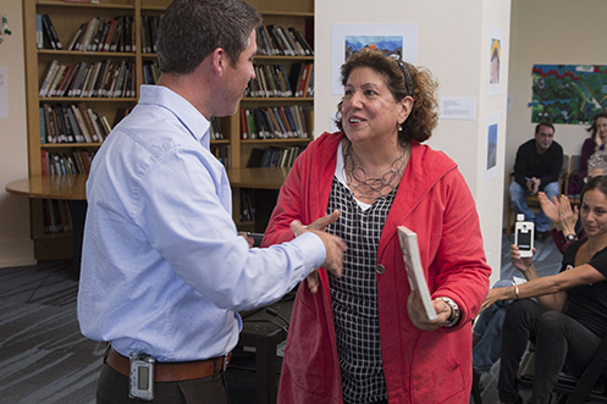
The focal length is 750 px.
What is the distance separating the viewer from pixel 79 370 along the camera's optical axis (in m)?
4.38

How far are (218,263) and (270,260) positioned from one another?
5.1 inches

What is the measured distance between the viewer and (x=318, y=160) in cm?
200

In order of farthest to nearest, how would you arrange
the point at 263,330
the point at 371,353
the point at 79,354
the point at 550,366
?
the point at 79,354 > the point at 550,366 > the point at 263,330 > the point at 371,353

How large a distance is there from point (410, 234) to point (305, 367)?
0.51 metres

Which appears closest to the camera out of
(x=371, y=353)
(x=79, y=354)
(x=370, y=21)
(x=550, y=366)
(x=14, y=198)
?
(x=371, y=353)

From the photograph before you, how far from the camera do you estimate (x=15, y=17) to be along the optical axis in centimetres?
671

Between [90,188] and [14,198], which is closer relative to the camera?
[90,188]

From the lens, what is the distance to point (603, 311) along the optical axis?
307 centimetres

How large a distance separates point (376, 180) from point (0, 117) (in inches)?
224

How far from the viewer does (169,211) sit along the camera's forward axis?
1.49 meters

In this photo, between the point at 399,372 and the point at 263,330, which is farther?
the point at 263,330

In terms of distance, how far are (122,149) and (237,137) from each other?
20.2 ft

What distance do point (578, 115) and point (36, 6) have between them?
20.0 ft

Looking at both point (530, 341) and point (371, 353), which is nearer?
point (371, 353)

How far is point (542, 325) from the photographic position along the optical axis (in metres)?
3.02

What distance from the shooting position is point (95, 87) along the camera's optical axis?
285 inches

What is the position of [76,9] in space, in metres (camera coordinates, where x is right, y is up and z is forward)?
(-2.11, 1.80, 7.20)

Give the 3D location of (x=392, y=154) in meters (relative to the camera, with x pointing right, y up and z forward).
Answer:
(0.23, 0.12, 1.96)

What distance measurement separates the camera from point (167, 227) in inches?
58.4

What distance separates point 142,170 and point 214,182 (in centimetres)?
16

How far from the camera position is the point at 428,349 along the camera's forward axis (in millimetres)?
1831

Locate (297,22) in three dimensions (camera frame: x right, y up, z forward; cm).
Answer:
(-6, 188, 795)
